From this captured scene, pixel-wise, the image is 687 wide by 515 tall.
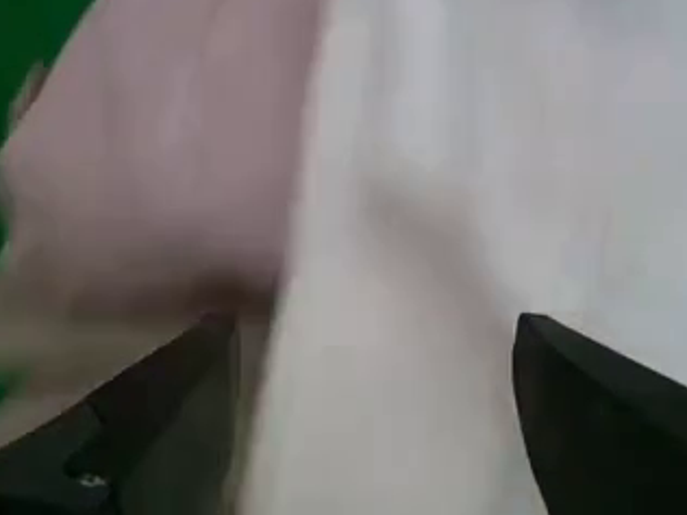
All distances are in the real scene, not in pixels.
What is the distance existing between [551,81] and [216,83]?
0.087m

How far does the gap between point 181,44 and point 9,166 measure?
59 millimetres

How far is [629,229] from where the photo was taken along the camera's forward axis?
0.548 ft

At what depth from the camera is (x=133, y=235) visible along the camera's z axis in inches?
6.94

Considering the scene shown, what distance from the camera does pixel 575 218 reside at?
166 mm

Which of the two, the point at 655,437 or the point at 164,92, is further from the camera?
the point at 164,92

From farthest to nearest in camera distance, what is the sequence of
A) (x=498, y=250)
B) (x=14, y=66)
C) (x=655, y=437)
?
(x=14, y=66), (x=498, y=250), (x=655, y=437)

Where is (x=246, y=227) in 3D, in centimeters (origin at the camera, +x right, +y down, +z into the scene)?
(-2.4, -0.7, 16.9)

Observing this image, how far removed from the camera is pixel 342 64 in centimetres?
18.1

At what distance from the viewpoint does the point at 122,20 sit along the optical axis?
0.200 m

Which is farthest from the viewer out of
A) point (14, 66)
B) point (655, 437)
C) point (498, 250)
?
point (14, 66)

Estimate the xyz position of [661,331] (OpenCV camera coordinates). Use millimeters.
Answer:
(69, 16, 160)

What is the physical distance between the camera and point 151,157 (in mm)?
178

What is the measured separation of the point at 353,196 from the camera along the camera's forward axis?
0.545 feet

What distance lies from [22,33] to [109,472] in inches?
16.78

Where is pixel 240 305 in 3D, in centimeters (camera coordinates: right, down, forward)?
(-2.9, 1.3, 19.3)

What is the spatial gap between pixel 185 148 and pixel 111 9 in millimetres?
62

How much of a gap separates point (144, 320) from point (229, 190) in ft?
0.183

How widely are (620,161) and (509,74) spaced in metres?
0.035

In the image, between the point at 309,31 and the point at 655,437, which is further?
the point at 309,31

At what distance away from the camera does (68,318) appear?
21.0 centimetres

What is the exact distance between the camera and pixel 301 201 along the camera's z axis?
0.547 ft
